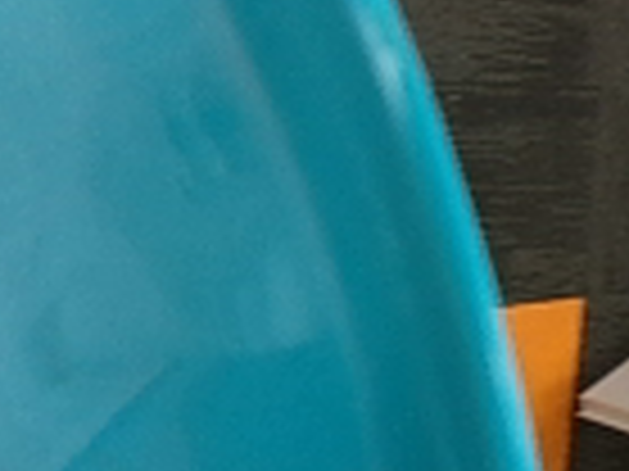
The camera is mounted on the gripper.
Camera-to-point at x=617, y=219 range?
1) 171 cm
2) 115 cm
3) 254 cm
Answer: 1
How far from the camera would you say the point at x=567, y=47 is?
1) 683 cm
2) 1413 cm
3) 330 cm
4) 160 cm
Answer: 4
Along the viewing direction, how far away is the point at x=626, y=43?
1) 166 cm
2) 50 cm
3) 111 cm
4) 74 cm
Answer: 1
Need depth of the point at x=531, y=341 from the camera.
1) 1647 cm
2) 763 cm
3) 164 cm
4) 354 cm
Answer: 3
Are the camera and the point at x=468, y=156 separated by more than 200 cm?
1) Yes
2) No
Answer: 2
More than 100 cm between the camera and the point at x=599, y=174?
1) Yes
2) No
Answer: 1
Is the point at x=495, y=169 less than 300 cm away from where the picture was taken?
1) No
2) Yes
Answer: 2
